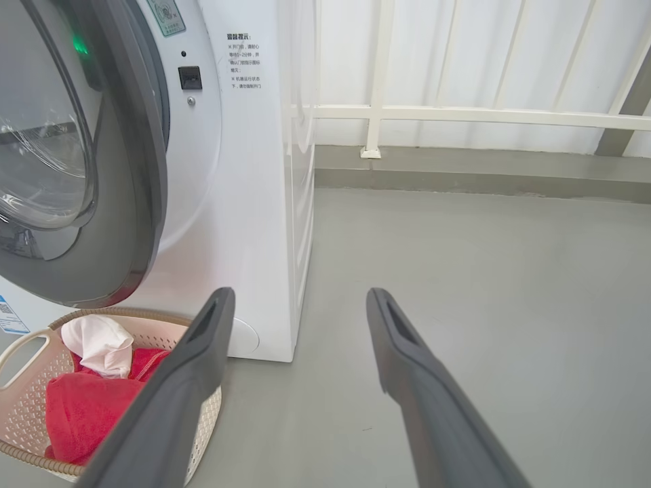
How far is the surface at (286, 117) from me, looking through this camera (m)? 0.38 meters
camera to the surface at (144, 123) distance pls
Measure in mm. 244 millimeters
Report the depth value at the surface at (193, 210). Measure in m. 0.44 meters
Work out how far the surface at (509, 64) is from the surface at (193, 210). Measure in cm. 123 centimeters
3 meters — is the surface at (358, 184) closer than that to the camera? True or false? True
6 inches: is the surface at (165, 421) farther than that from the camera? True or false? False
